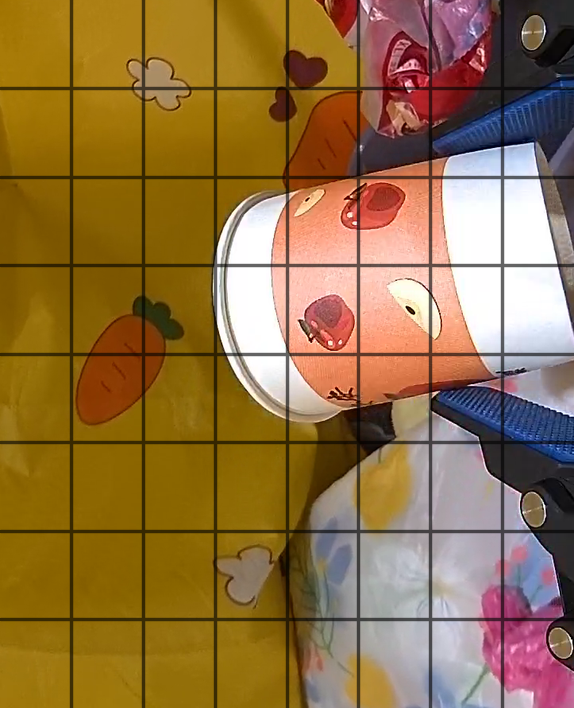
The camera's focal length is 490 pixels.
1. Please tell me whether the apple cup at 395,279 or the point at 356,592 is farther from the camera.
The point at 356,592.
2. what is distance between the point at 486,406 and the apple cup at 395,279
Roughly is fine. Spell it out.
Three centimetres.
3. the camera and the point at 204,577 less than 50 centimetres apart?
Yes.
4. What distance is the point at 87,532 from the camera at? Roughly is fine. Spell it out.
Thirty-nine centimetres.
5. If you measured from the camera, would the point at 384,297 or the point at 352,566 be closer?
The point at 384,297.
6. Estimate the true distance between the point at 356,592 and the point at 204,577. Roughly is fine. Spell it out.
Twelve centimetres.
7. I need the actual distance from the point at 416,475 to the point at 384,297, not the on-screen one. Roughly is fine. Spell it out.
Twenty-eight centimetres.
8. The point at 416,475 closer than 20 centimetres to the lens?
No.
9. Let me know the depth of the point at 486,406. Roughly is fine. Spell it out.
Ten centimetres.
